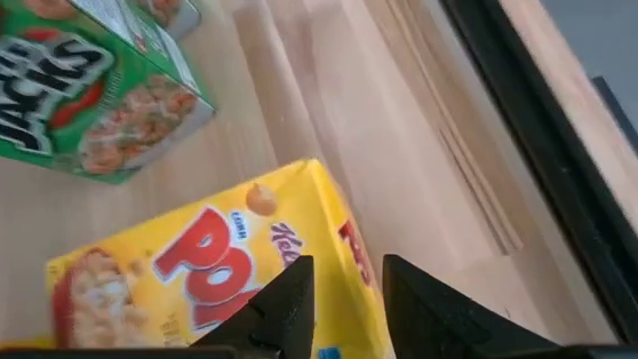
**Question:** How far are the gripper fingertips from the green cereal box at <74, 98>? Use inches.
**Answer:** Looks like 4.9 inches.

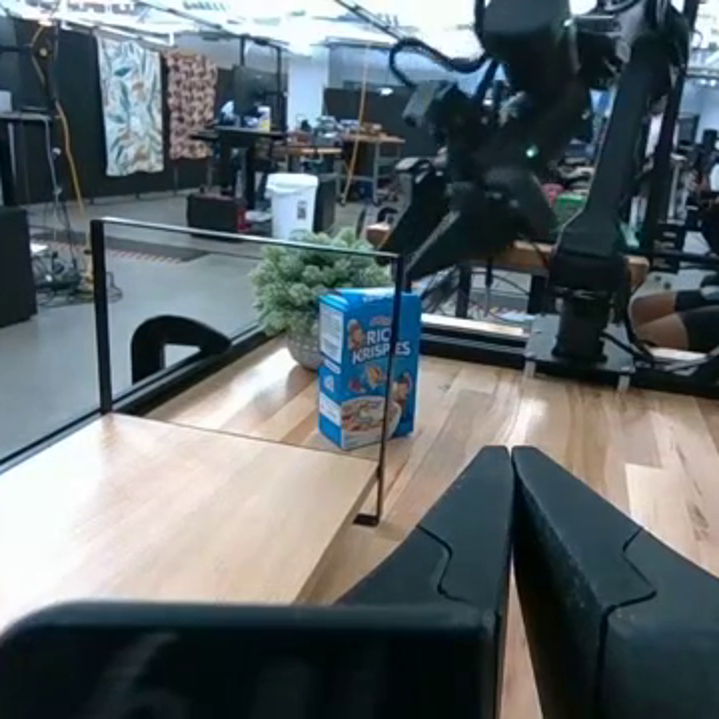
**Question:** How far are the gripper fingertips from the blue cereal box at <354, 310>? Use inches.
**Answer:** Looks like 16.2 inches.

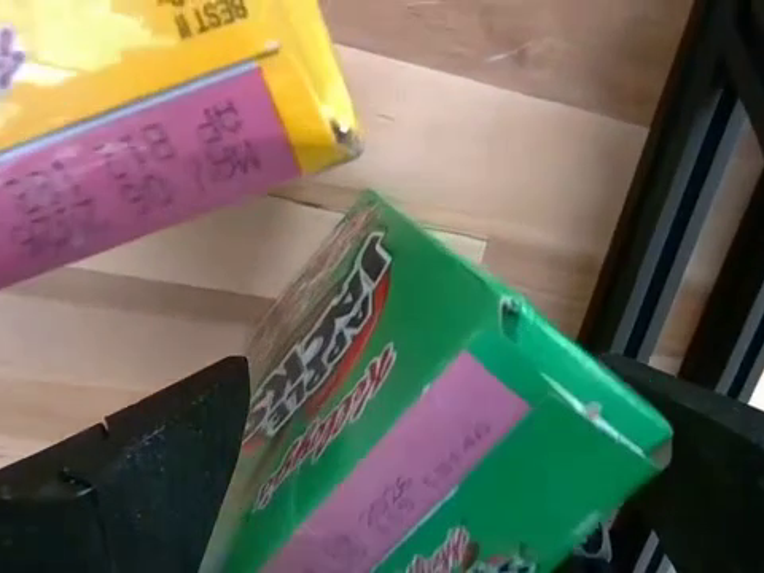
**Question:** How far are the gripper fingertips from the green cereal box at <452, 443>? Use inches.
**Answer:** Looks like 1.5 inches.

